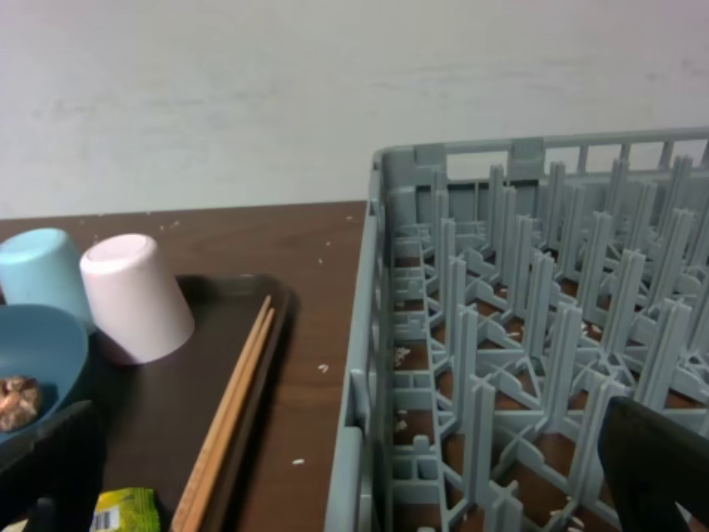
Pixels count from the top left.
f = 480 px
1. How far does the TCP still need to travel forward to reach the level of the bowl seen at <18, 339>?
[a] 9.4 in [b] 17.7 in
[a] 9.4 in
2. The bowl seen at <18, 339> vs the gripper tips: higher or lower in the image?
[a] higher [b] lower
[a] higher
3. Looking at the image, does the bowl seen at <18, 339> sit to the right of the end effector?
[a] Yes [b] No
[b] No
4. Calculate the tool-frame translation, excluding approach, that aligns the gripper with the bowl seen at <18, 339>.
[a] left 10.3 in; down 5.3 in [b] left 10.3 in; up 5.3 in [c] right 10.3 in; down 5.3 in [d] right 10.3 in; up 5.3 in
[a] left 10.3 in; down 5.3 in
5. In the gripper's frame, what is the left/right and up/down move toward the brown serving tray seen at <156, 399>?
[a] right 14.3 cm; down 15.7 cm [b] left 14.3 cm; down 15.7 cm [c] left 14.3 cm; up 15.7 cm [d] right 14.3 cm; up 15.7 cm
[b] left 14.3 cm; down 15.7 cm
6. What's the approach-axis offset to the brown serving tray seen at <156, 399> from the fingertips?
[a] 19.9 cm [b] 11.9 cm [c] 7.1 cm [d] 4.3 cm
[a] 19.9 cm
